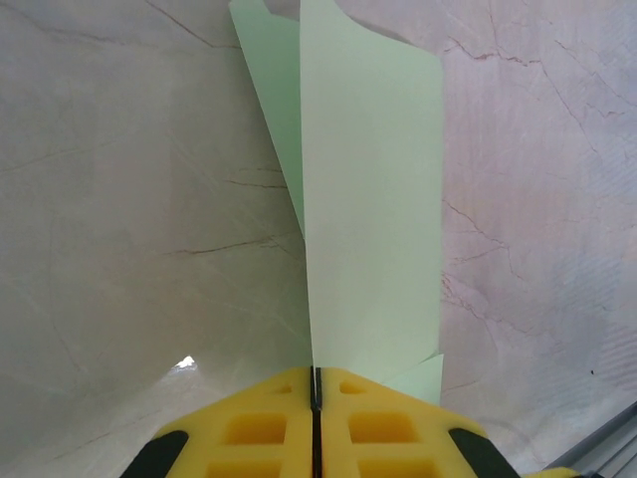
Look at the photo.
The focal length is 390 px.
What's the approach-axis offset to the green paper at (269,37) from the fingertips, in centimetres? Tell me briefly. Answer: Around 4.3 centimetres forward.
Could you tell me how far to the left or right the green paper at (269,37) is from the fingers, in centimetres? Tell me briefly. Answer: 1.2 centimetres to the left.
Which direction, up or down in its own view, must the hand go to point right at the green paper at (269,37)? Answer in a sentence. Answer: Go up.
